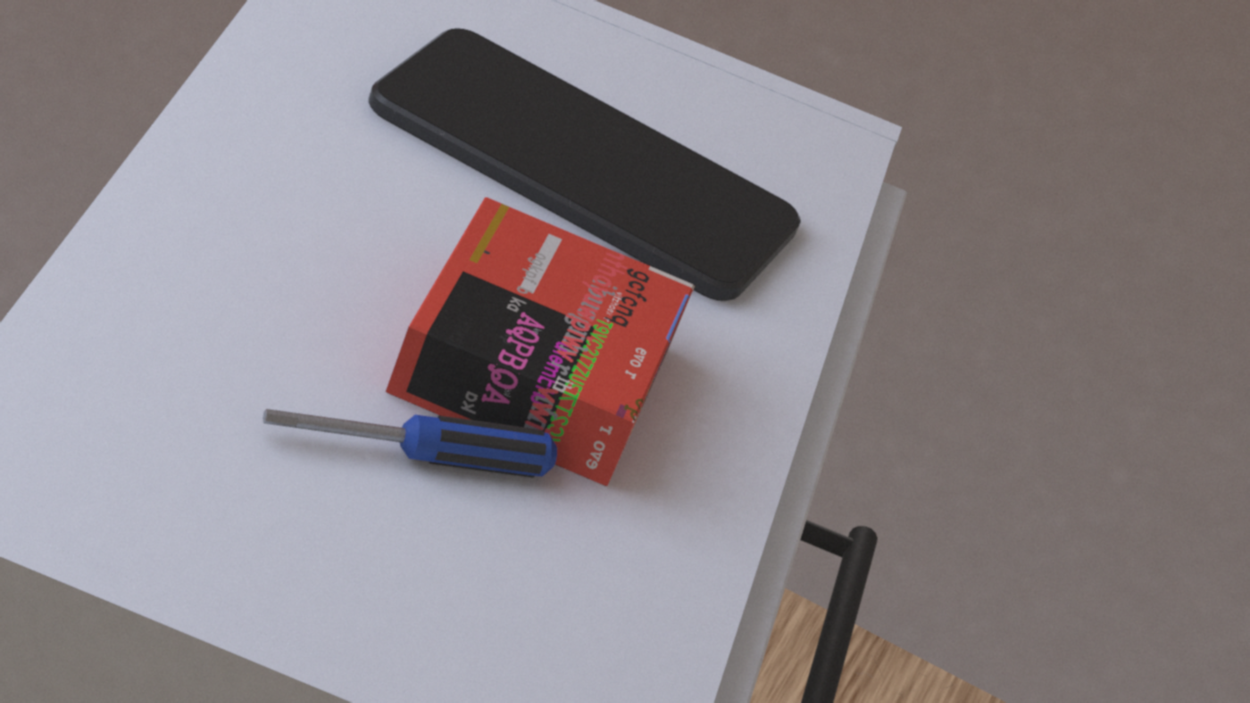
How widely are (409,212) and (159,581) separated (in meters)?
0.23

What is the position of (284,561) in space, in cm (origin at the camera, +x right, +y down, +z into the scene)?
(-10.0, 6.2, 91.4)

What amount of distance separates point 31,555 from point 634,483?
208 mm

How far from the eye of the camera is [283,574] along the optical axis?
910mm

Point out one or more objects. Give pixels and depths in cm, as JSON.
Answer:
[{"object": "phone", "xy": [587, 162], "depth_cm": 112.7}]

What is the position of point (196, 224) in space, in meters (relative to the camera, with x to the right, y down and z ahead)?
(-0.142, -0.042, 1.034)

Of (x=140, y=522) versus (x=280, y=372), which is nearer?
(x=140, y=522)

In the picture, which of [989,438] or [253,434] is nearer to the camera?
[253,434]

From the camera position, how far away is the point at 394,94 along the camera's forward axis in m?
1.12

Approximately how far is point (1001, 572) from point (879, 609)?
18.3 centimetres

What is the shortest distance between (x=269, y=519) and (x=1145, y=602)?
8.082 ft

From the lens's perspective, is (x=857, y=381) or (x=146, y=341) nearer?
(x=146, y=341)

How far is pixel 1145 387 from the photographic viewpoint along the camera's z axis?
3632 mm

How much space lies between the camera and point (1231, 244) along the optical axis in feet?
13.03

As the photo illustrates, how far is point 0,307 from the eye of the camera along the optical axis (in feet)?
10.05

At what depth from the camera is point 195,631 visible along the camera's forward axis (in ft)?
2.88

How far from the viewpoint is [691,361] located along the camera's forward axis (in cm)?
106.3

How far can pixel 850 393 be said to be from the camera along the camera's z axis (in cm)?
342.5
